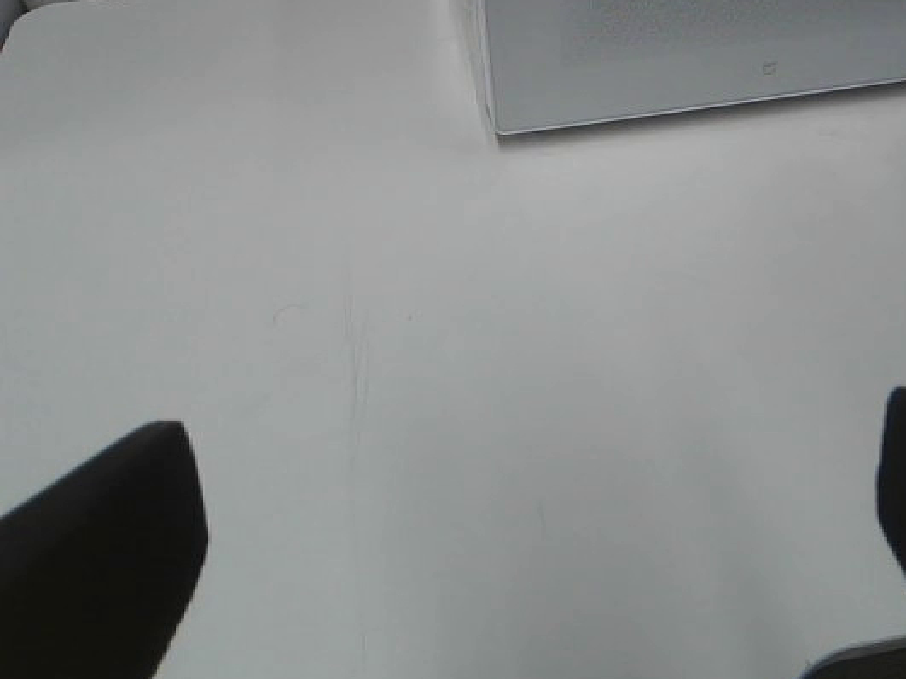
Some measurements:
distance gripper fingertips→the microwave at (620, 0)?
384 mm
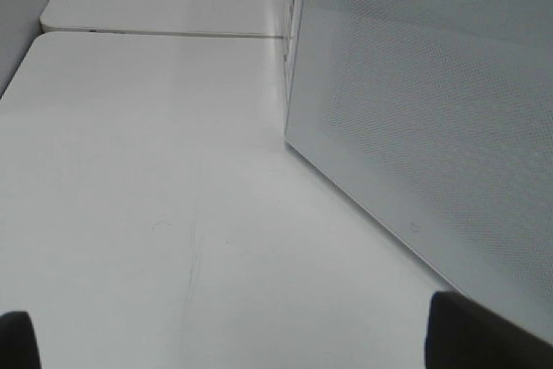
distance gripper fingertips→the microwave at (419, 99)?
303 mm
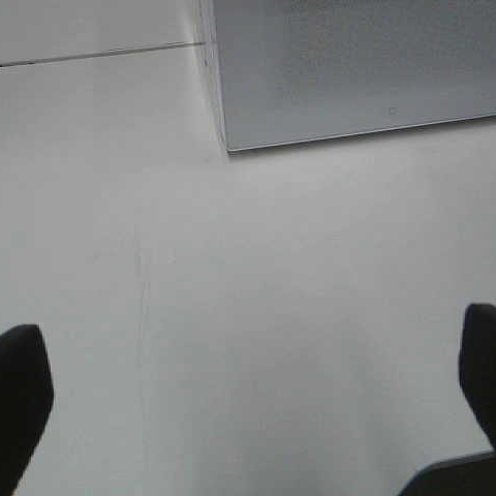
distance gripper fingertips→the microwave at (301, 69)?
384 mm
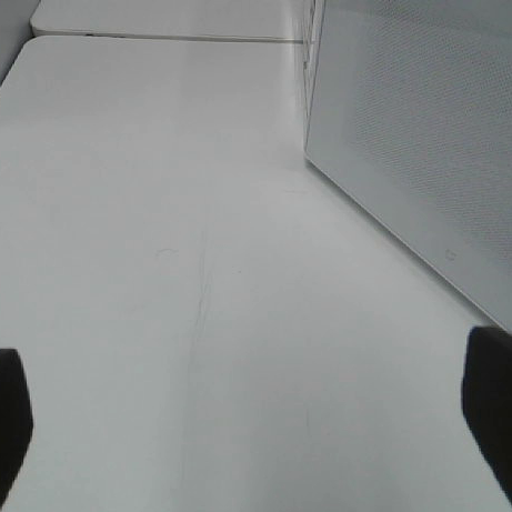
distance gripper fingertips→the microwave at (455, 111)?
303 mm
